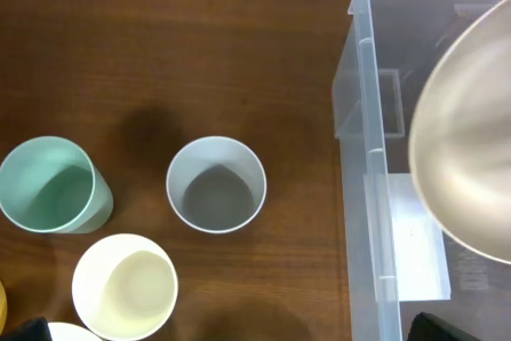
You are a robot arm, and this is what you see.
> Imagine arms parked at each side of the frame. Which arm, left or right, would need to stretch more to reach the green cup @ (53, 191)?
right
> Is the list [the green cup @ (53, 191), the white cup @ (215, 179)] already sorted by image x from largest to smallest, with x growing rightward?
no
